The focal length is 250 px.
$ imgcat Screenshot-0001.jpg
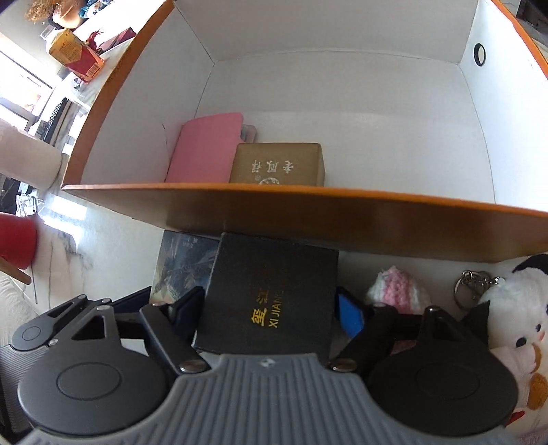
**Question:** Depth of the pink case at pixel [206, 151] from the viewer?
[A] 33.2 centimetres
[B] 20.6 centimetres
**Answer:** B

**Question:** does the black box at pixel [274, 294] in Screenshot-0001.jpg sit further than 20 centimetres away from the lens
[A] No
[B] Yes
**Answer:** A

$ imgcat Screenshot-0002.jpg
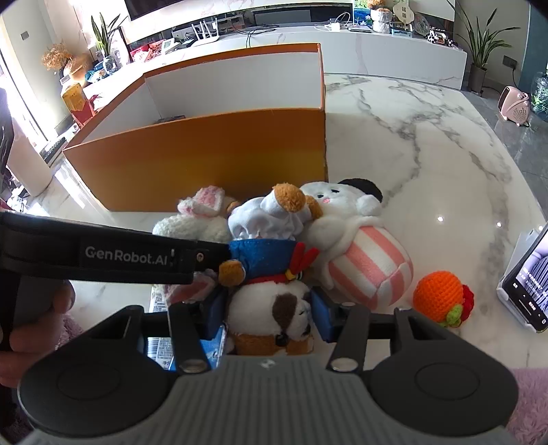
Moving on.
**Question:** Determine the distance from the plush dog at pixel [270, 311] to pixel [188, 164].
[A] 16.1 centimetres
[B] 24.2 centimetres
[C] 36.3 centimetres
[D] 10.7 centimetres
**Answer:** A

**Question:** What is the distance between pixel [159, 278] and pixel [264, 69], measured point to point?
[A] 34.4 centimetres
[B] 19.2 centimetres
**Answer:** A

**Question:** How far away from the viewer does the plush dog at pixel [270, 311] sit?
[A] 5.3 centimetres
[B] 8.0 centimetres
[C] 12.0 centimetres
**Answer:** C

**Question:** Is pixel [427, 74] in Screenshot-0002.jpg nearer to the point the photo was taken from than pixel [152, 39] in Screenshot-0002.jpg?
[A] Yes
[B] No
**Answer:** A

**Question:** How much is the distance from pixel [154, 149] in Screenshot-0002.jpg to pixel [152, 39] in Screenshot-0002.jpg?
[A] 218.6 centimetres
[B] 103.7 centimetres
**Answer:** A

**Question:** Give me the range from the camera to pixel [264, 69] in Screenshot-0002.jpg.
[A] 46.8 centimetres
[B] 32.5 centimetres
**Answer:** B

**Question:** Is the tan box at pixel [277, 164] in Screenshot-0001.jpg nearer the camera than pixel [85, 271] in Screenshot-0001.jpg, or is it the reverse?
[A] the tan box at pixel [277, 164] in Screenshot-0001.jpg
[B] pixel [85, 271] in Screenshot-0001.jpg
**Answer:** A

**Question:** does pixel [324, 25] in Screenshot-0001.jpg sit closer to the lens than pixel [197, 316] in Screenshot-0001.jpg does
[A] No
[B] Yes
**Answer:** A

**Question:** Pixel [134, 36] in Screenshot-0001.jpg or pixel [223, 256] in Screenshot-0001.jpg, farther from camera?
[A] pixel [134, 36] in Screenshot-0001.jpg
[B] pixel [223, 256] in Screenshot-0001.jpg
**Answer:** A

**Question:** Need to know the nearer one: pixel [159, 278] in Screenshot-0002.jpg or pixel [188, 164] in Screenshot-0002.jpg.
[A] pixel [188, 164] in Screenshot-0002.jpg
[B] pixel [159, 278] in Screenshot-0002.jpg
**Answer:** B

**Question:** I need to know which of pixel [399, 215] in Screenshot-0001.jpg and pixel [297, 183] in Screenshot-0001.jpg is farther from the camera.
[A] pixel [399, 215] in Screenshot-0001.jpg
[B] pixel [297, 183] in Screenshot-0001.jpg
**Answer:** B

